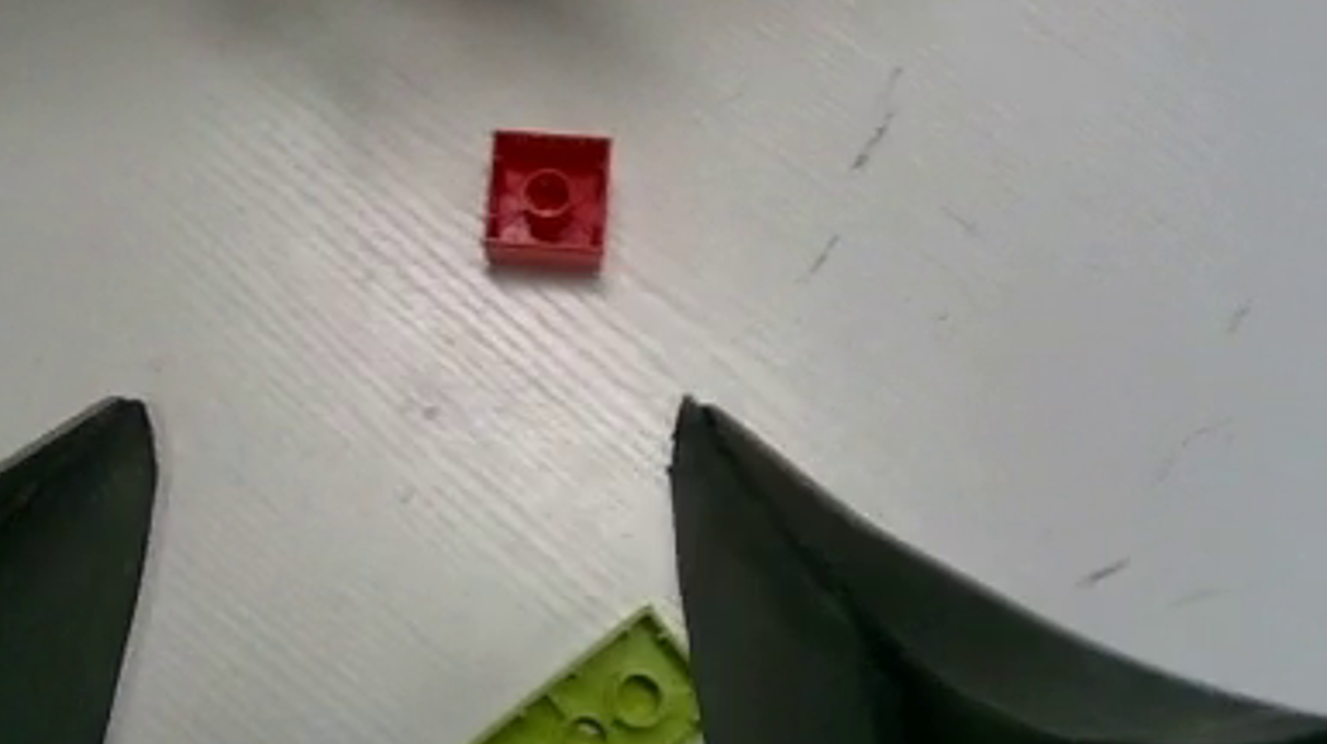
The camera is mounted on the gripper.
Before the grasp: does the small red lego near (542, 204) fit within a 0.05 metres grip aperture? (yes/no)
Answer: Yes
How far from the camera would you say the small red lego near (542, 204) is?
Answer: About 0.366 metres
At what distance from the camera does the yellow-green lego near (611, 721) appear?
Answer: About 0.322 metres
